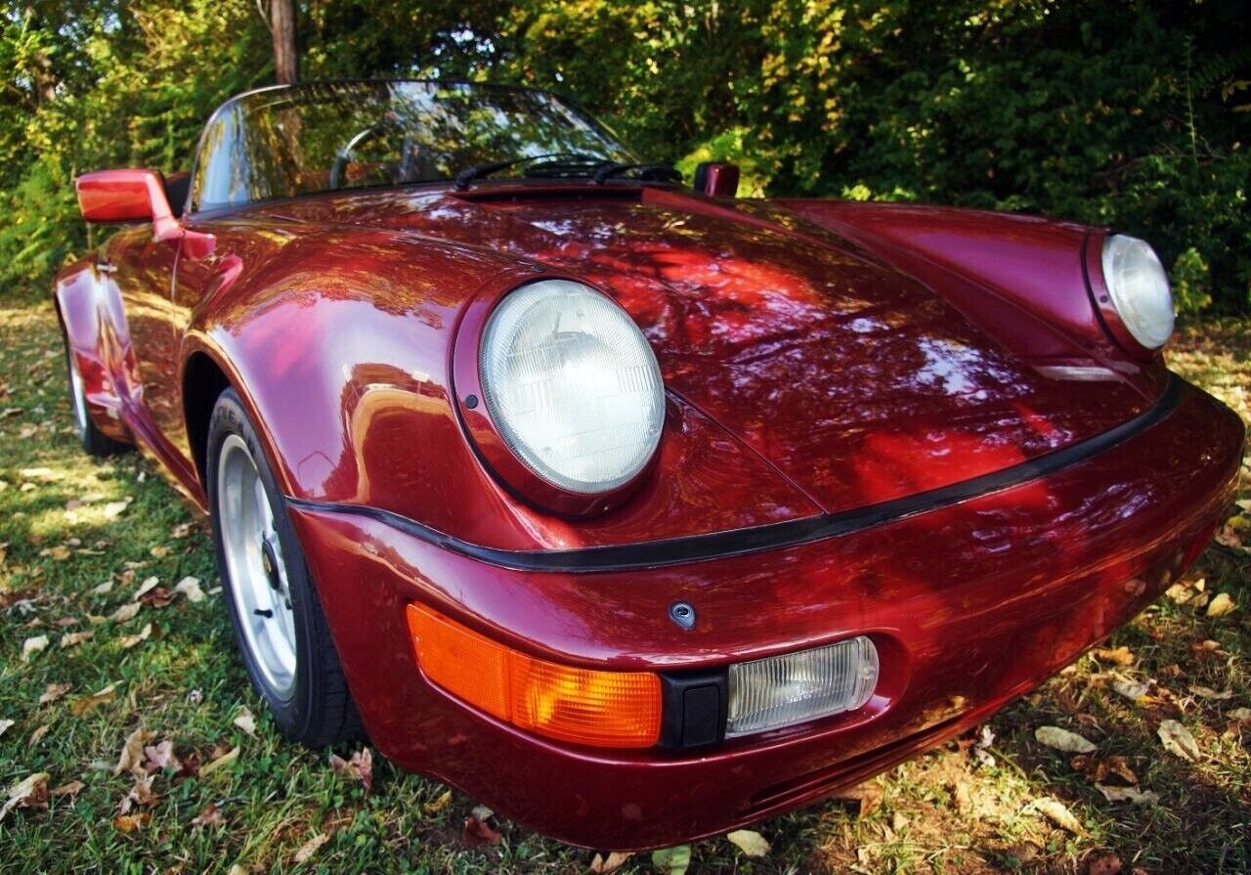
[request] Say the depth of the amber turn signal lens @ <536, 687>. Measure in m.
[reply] approx. 1.31 m
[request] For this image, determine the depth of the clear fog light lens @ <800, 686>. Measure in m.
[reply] approx. 1.33 m
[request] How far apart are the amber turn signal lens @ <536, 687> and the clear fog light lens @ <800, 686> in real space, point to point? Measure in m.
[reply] approx. 0.27 m
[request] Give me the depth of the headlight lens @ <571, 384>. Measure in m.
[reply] approx. 1.39 m
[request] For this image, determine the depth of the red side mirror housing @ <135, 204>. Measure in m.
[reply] approx. 2.51 m
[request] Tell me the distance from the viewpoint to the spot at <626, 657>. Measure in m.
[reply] approx. 1.27 m
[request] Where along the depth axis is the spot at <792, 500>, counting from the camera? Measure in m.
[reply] approx. 1.46 m
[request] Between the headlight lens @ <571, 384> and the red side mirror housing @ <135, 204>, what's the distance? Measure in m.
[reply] approx. 1.49 m
